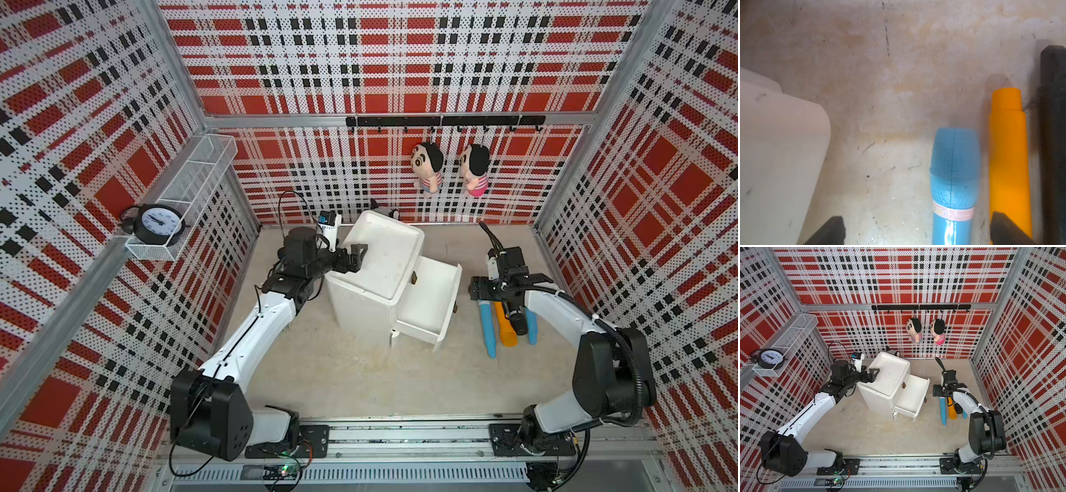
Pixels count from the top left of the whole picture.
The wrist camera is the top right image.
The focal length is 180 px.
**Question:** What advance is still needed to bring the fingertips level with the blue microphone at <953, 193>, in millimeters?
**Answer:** roughly 47 millimeters

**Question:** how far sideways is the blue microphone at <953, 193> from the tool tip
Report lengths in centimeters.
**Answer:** 3.0 centimeters to the right

